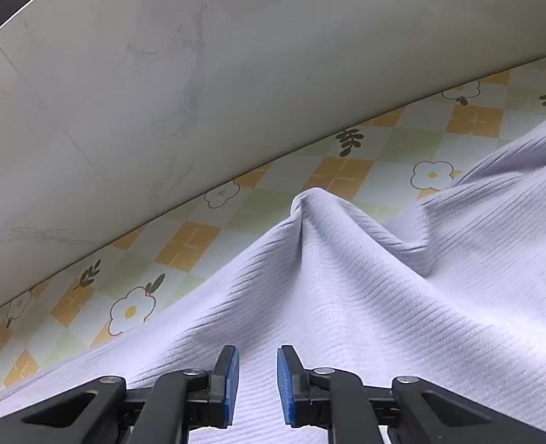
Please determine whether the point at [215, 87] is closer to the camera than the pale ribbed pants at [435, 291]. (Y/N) N
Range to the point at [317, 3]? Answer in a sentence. The depth is 0.297 m.
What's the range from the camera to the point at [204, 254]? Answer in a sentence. It's roughly 0.334 m from the lens.
